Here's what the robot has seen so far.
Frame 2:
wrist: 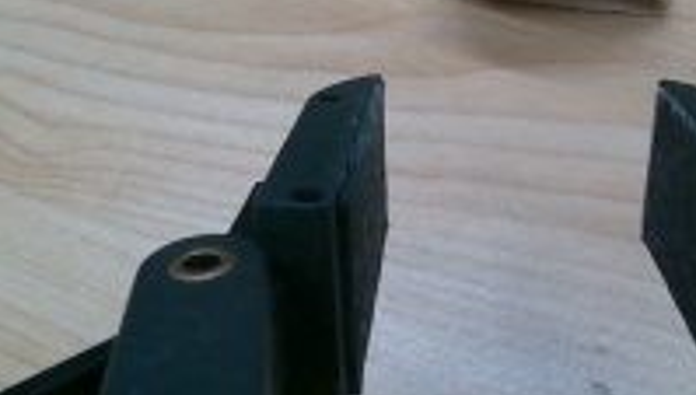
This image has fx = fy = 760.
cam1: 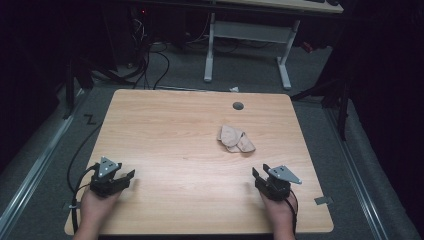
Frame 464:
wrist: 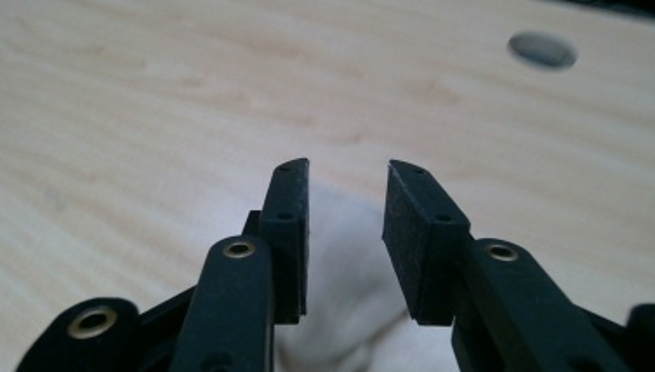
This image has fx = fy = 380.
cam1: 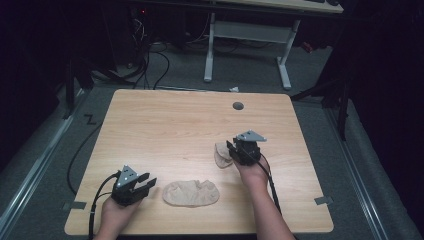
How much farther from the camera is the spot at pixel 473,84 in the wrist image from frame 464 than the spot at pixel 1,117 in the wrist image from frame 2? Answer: 7.1cm
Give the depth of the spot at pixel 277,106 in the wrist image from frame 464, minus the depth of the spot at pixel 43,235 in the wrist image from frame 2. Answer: 7.5cm
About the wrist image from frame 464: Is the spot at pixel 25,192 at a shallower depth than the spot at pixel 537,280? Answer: no
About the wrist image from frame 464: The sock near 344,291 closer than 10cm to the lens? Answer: no
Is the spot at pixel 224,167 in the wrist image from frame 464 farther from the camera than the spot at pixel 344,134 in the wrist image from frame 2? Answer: yes
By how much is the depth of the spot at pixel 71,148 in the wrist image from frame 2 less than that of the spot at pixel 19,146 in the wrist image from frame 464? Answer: 3.5cm
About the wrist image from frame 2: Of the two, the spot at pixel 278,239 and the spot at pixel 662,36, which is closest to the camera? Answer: the spot at pixel 278,239
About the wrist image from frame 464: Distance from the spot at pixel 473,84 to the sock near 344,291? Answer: 17.5cm
